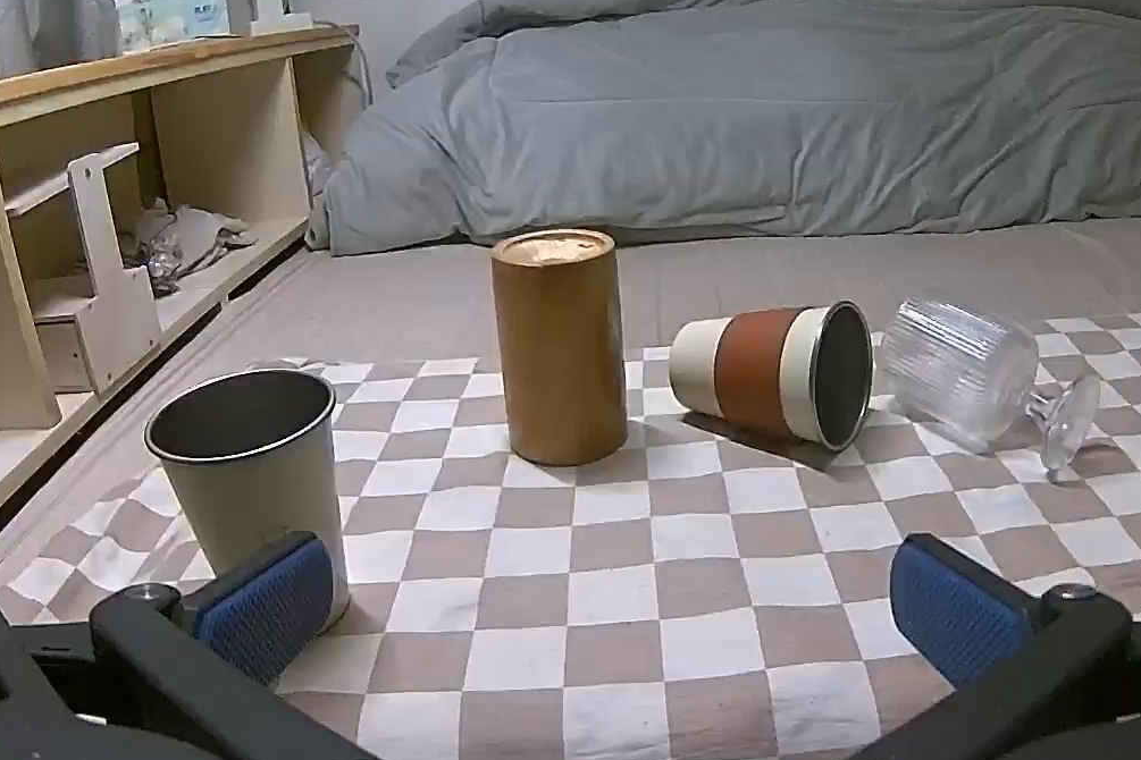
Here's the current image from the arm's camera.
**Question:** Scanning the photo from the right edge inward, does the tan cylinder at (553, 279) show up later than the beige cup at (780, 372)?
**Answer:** yes

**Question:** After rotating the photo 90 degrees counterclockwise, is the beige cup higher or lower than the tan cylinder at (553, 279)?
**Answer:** higher

